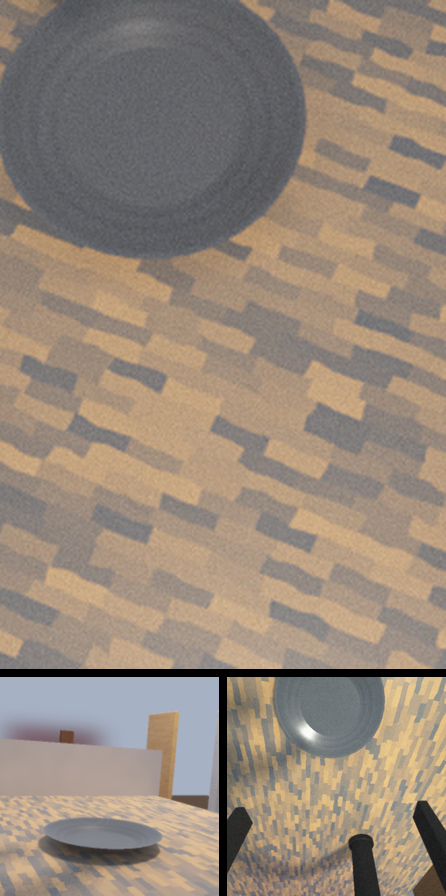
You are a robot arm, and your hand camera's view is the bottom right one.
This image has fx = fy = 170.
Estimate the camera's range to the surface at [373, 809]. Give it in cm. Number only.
53.6
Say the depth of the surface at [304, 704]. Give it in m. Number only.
0.355
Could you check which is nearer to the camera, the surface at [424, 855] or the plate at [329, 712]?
plate at [329, 712]
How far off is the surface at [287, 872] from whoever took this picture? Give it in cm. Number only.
75.7
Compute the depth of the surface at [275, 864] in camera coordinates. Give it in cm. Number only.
71.9
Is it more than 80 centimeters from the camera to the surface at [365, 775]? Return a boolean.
False
